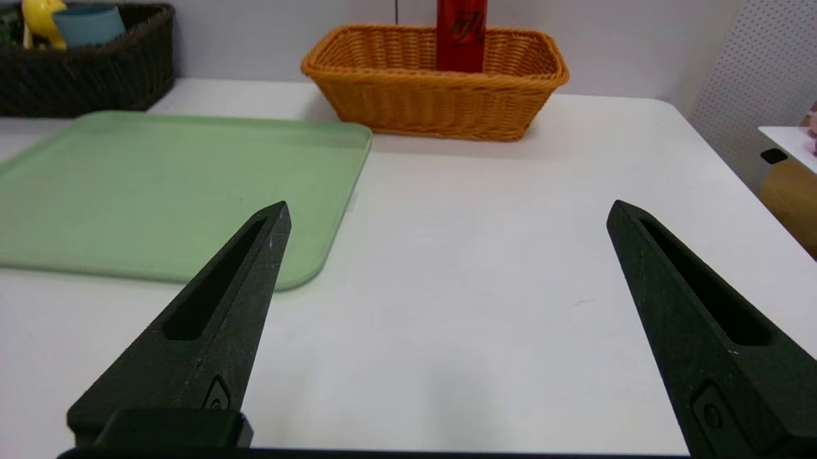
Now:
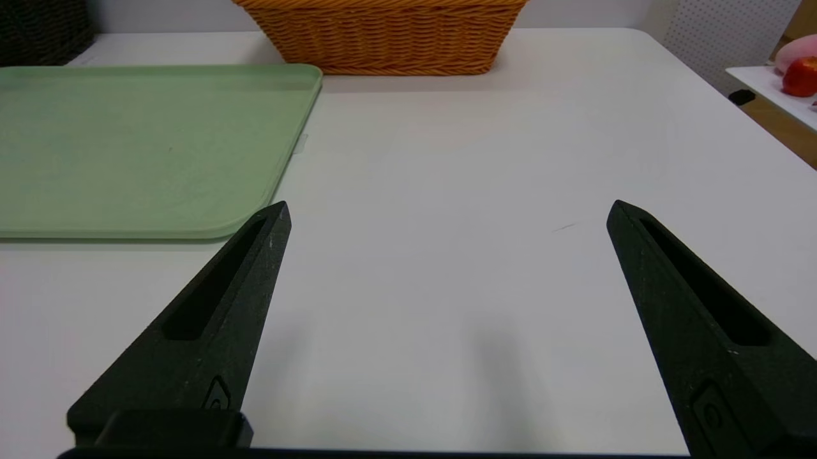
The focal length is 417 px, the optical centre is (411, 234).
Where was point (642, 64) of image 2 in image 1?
[666, 140]
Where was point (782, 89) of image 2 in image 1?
[814, 152]
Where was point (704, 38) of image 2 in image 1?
[738, 95]
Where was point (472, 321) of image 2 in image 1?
[493, 385]
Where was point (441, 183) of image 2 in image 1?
[473, 252]
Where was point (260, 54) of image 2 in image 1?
[317, 108]
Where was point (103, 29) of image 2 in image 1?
[182, 74]
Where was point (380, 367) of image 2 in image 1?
[414, 419]
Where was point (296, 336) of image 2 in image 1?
[346, 385]
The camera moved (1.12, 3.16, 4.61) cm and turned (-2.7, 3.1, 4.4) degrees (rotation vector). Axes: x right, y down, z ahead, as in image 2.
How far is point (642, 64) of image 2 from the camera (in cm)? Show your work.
In image 1: (666, 140)
Lens distortion: small
Without the rotation = (666, 140) rotated by (2.7, -3.1, -4.4) degrees = (631, 104)
Shift in y = 104 - 64 = 40 px
Pixels from centre = 104 - 234 = -130 px
Depth = (focal length * move down - pixels from centre * move ahead) / shift = (417 * 3.16 - (-130) * 4.61) / 40 = (1317.72 - (-599.3)) / 40 = 1917.02 / 40 = 47.9 cm
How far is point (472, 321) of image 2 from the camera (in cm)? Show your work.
In image 1: (493, 385)
Lens distortion: small
Without the rotation = (493, 385) rotated by (2.7, -3.1, -4.4) degrees = (479, 356)
Shift in y = 356 - 321 = 35 px
Pixels from centre = 356 - 234 = 122 px
Depth = (focal length * move down - pixels from centre * move ahead) / shift = (417 * 3.16 - 122 * 4.61) / 35 = (1317.72 - 562.42) / 35 = 755.3 / 35 = 21.6 cm
